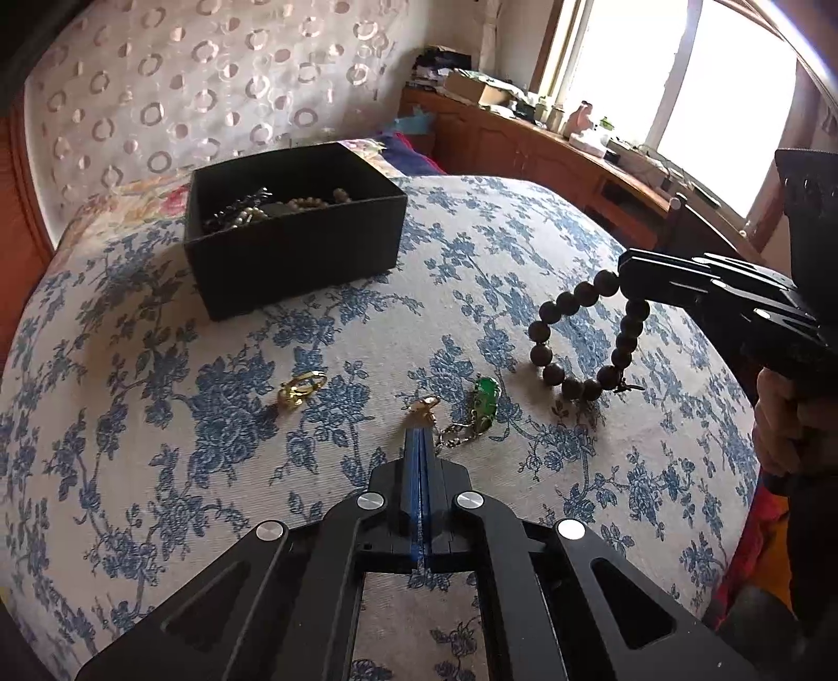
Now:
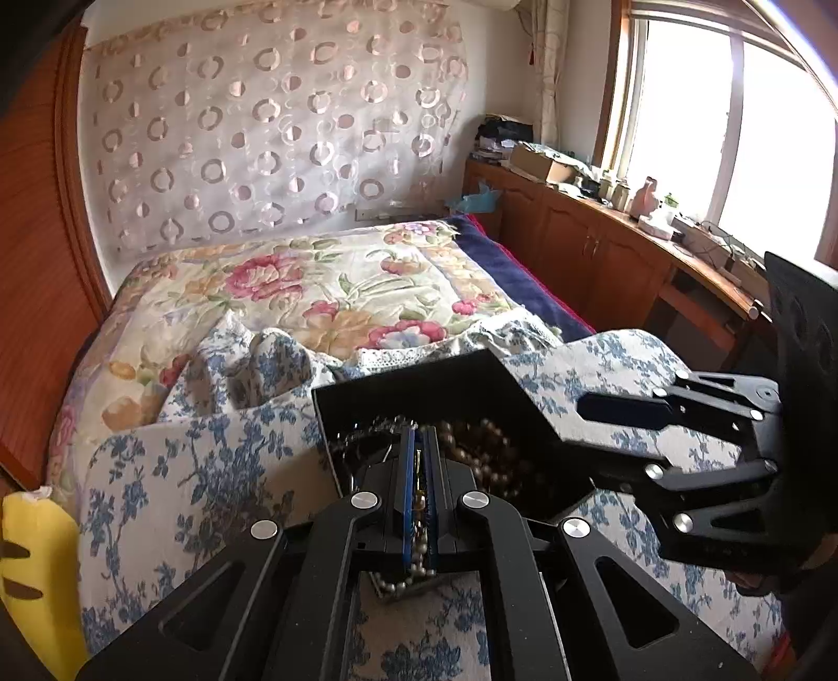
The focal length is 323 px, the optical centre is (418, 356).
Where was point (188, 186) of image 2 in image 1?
[127, 132]
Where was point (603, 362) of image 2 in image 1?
[477, 188]
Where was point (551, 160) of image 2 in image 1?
[484, 84]
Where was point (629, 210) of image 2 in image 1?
[563, 132]
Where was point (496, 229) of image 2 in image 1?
[429, 150]
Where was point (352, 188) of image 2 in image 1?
[287, 118]
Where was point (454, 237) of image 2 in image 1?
[381, 151]
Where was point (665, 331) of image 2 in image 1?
hidden
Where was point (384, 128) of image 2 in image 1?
[320, 60]
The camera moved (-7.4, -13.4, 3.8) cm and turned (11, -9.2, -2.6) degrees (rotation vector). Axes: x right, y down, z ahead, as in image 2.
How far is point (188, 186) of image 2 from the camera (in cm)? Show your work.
Same point in image 1: (127, 132)
Lens distortion: too large to triangulate
Estimated depth ≈ 128.5 cm
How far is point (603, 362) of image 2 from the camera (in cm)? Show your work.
Same point in image 1: (477, 188)
Lens distortion: too large to triangulate
Estimated depth ≈ 31.9 cm
